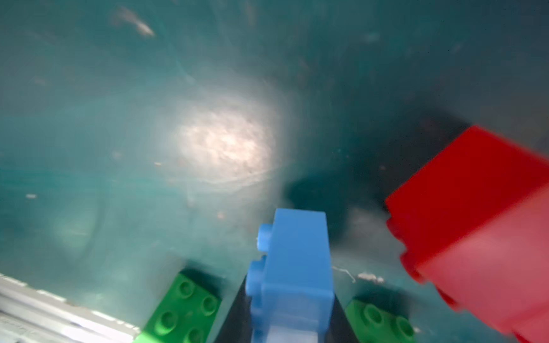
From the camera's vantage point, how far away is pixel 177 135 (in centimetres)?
9.2

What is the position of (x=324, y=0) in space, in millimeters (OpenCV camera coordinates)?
(15, -49, 62)

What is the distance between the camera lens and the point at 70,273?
0.158 meters

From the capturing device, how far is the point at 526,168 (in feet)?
0.158

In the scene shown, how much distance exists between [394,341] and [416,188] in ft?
0.236

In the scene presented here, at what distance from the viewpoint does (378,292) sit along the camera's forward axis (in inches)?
4.33

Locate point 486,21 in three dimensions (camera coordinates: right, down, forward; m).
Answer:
(0.060, -0.040, 0.057)

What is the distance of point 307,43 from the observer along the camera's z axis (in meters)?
0.067

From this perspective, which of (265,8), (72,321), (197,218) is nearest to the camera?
(265,8)

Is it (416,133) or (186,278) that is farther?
(186,278)

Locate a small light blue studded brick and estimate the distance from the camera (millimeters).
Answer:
(294, 264), 66 millimeters

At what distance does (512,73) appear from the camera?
0.061m

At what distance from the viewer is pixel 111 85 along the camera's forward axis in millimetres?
87

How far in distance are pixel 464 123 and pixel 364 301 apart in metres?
0.092

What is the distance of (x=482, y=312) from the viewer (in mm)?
62

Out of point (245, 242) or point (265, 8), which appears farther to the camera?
point (245, 242)

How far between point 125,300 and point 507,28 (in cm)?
23.5

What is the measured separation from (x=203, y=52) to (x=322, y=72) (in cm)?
4.3
